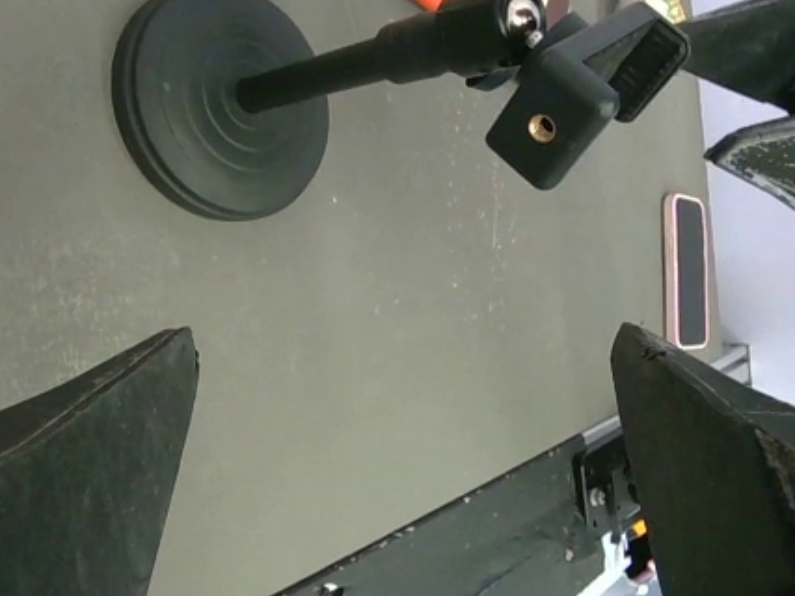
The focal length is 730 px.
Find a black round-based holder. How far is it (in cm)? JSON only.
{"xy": [224, 88], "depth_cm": 33.1}
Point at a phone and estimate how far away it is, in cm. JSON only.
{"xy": [687, 237], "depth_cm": 72.7}
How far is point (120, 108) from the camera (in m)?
0.30
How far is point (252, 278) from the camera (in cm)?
35.6
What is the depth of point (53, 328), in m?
0.28
